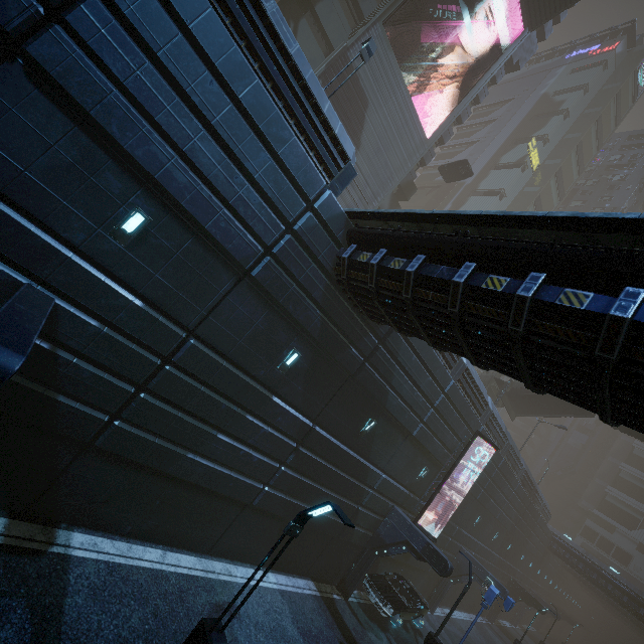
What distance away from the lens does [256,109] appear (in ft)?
26.3

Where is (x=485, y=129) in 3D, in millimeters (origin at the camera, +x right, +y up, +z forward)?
(30183, 35570, 59438)

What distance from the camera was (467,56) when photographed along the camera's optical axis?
3566 cm

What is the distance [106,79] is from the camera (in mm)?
6441

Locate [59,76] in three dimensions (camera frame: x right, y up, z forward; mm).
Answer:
(-4935, 4613, 6062)

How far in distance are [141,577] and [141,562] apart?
46 centimetres

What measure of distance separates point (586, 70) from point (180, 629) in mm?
81146

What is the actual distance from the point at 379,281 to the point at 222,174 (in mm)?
4874

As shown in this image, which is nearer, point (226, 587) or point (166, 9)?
point (166, 9)

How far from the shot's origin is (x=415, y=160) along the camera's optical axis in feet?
83.5

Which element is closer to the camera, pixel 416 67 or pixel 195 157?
pixel 195 157

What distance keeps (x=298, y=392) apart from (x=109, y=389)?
5819 mm

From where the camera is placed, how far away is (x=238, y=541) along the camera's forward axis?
12.2 meters

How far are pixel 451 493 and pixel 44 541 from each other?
2108 centimetres

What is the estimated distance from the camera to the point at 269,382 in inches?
428

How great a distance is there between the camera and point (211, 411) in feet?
32.1

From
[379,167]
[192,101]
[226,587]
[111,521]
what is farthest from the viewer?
[379,167]

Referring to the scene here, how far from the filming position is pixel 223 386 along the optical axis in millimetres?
9766

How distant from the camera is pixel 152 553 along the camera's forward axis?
32.6ft

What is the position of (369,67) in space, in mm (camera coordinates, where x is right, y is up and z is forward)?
(3143, 16706, 21172)

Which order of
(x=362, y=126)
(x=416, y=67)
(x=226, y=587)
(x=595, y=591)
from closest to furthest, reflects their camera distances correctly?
(x=226, y=587), (x=362, y=126), (x=416, y=67), (x=595, y=591)

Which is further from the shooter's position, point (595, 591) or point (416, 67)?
point (595, 591)

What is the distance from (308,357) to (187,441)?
15.1ft
